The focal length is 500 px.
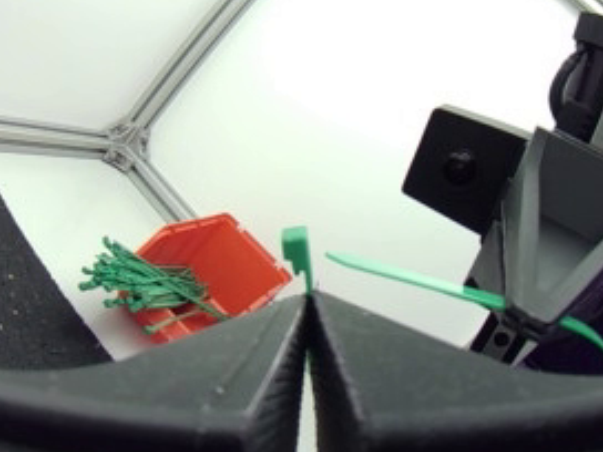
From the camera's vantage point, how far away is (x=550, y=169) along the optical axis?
0.153m

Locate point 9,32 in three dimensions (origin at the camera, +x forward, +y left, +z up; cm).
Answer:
(54.2, 38.4, 24.2)

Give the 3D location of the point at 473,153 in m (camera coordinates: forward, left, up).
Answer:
(0.204, -0.073, 0.030)

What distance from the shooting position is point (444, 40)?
0.750 metres

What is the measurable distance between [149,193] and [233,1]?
1.244 feet

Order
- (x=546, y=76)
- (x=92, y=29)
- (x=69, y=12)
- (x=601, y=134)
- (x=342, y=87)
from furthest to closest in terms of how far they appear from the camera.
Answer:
(x=342, y=87) > (x=546, y=76) > (x=92, y=29) > (x=69, y=12) > (x=601, y=134)

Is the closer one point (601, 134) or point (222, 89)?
point (601, 134)

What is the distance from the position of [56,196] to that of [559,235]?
688 millimetres

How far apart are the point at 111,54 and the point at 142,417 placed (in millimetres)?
805

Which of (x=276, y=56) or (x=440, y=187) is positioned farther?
(x=276, y=56)

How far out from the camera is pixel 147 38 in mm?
770

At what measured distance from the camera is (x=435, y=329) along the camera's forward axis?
2.614 ft

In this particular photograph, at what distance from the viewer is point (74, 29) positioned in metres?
0.630

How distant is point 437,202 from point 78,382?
0.190m

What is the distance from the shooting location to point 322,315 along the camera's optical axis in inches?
3.52

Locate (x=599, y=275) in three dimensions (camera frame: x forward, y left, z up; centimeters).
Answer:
(11.8, -7.9, -1.5)

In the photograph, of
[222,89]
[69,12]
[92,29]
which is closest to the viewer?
[69,12]

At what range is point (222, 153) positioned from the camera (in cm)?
87.9

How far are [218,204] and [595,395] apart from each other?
869mm

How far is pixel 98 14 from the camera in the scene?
0.645 metres

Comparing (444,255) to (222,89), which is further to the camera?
(222,89)

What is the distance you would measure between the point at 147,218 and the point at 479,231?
70.8 centimetres

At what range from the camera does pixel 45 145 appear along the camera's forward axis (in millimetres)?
716
